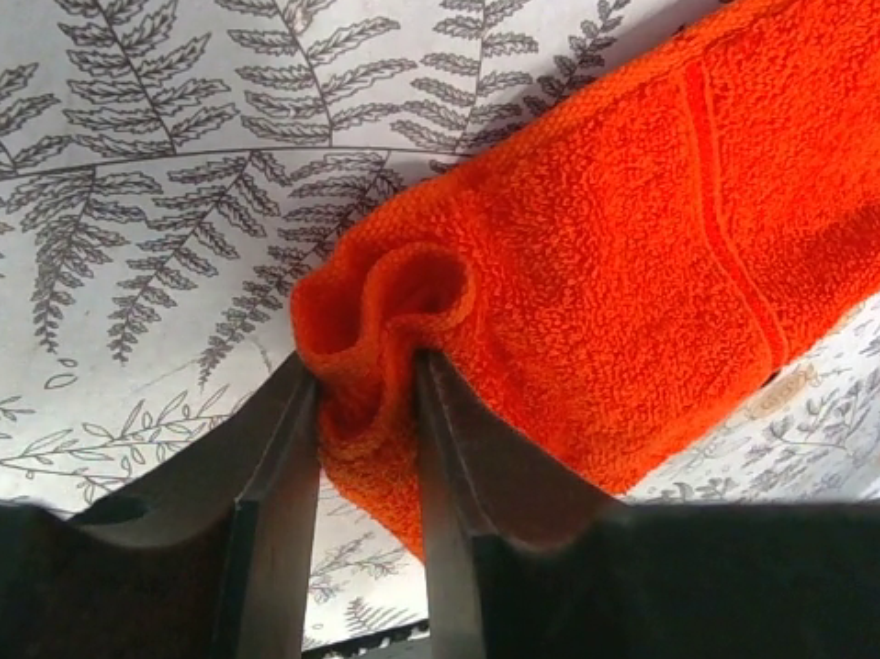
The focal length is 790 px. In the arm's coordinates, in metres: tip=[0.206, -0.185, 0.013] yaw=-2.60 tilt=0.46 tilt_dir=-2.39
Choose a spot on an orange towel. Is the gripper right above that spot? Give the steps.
Orange towel: pixel (846, 134)
Spot straight below the gripper: (345, 322)
Error right in the image ≈ 0.110 m
Error up in the image ≈ 0.020 m
Image right, in the arm's axes = (cos(yaw), sin(yaw)) = (cos(-2.60), sin(-2.60)) = (-0.857, -0.516)
Image up, in the arm's axes = (-sin(yaw), cos(yaw)) = (0.516, -0.857)
Move = error right · image right + error up · image up = 0.110 · (-0.857, -0.516) + 0.020 · (0.516, -0.857) = (-0.084, -0.074) m
Target = tip + move = (0.206, -0.185) + (-0.084, -0.074) = (0.122, -0.259) m
Length of the move = √((-0.084)² + (-0.074)²) = 0.112 m
Lined up (within 0.02 m)? 0.112 ≥ 0.02, so no
